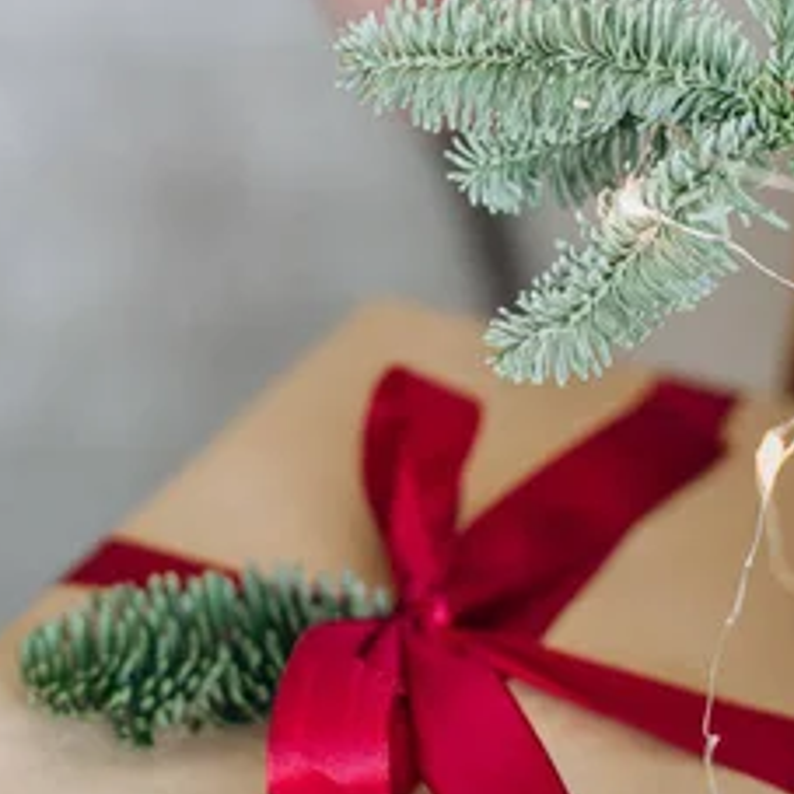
How far off is the small fir sprig on gift at (183, 648) from whoever took this picture? Round it.
~85 cm.
The red satin ribbon or the spot at (568, 487), farther from camera?
The spot at (568, 487).
From the camera's point of view, which is nearer: the fir branch at (550, 54) or the spot at (15, 15)?
The fir branch at (550, 54).
What's the camera depth reading for the spot at (774, 610)? Round it.
~89 cm.
Along the viewing direction, how far away is the spot at (417, 662)? Round it.
~84 cm.
